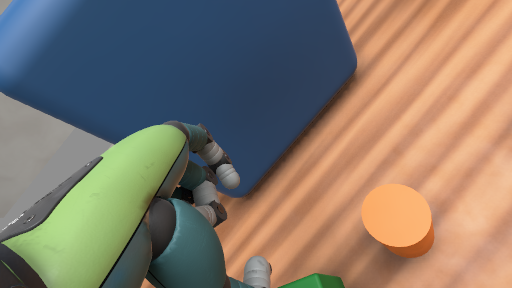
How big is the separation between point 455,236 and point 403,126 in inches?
6.11

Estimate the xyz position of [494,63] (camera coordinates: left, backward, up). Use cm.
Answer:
(-32.0, -35.5, 10.8)

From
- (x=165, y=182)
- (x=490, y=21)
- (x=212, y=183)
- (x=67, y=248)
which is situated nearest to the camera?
(x=67, y=248)

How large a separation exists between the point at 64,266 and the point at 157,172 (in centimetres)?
4.3

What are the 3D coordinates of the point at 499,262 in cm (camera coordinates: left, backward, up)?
(-25.2, -27.4, -12.2)

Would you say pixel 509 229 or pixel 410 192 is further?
pixel 509 229

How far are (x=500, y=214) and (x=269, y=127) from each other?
0.288 meters

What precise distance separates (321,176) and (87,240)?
0.380 meters

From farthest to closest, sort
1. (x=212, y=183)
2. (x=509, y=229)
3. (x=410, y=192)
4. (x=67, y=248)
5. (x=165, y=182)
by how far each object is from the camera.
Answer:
(x=509, y=229) > (x=410, y=192) > (x=212, y=183) > (x=165, y=182) > (x=67, y=248)

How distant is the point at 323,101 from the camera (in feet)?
1.432

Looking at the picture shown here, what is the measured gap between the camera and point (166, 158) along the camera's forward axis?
10.9cm

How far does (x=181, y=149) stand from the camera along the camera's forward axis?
0.122 metres

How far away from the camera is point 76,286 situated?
0.062m

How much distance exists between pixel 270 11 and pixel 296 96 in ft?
0.431

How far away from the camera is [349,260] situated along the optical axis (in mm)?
348

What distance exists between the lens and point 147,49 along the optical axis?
0.250m

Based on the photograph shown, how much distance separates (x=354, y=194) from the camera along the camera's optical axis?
380mm

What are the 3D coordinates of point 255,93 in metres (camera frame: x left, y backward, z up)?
(0.001, -0.349, 0.067)

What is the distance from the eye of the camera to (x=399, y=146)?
0.375 m

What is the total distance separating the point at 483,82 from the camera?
353mm

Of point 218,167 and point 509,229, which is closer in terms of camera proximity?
point 218,167

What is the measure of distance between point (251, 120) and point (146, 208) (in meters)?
0.289

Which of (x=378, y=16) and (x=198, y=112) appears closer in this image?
(x=198, y=112)
